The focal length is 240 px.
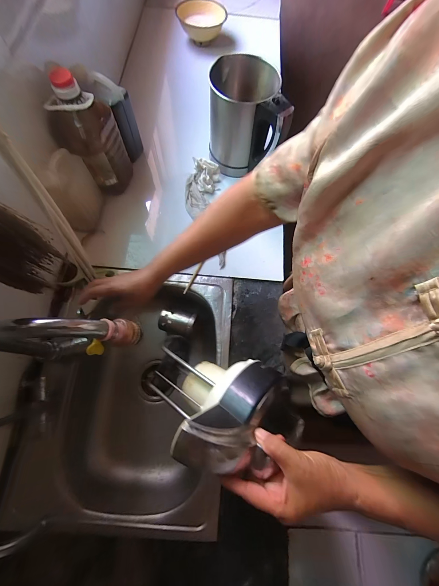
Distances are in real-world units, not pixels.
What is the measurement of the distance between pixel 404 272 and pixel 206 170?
0.615 m

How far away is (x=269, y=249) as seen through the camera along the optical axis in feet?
2.017

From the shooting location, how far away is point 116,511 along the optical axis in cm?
45.2

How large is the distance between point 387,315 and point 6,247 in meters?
0.385

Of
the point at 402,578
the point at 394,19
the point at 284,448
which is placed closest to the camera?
the point at 394,19

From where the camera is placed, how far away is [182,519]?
44.4 cm

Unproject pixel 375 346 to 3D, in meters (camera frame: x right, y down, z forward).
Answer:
(0.136, 0.047, 0.206)

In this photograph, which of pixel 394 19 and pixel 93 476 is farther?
pixel 93 476

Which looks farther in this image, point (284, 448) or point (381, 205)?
point (284, 448)

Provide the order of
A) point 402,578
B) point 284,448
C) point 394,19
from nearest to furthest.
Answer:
point 394,19, point 284,448, point 402,578

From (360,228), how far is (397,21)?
14.7cm

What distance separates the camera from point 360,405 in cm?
22.7

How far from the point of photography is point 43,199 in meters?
0.389

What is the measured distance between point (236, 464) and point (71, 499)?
42.0cm

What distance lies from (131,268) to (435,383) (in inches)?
23.35

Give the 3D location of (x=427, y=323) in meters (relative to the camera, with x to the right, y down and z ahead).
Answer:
(0.157, 0.023, 0.178)

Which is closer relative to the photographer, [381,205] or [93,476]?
[381,205]

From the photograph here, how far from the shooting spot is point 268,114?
539 mm

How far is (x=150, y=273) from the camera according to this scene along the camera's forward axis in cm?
38.4

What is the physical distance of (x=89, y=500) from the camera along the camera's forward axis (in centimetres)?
46.6

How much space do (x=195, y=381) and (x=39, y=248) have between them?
0.286 meters

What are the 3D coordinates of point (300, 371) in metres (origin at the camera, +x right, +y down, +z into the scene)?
(0.141, 0.138, 0.411)

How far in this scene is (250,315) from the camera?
588 millimetres
